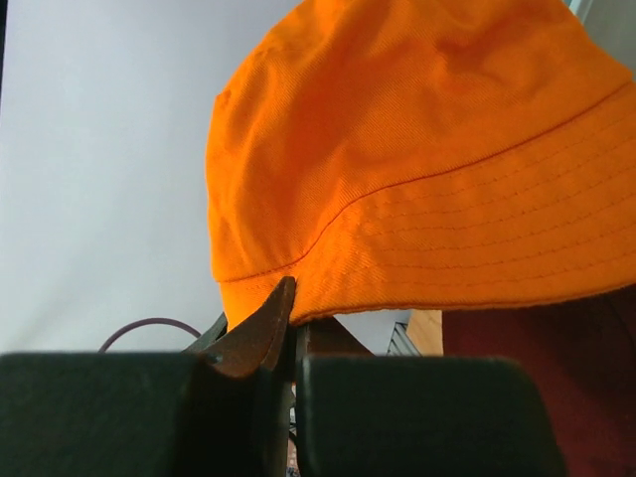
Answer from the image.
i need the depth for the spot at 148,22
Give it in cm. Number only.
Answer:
77.2
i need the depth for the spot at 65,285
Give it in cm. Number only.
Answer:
87.4
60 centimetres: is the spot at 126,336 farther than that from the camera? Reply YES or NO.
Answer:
YES
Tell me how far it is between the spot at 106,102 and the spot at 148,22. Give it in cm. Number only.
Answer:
18.4
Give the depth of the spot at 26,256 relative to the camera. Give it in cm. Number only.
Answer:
85.2
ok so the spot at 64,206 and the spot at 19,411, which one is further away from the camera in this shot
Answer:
spot at 64,206
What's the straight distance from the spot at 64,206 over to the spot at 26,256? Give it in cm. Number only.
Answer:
14.8
